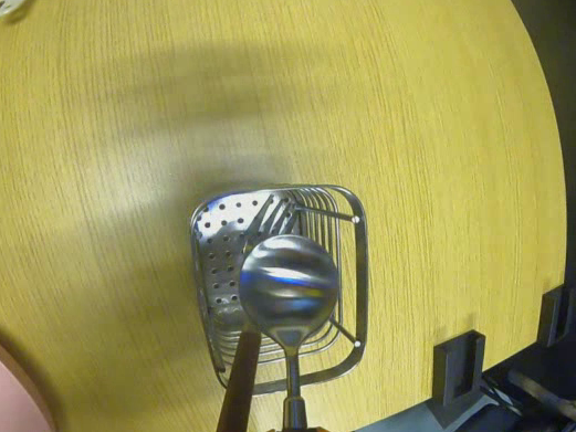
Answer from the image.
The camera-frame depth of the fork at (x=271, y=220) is 23.8 cm.
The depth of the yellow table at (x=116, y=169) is 22.2 cm.
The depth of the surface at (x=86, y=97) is 21.3 cm.
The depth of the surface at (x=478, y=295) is 31.6 cm.
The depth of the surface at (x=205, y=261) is 22.4 cm.
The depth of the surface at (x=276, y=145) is 25.3 cm.
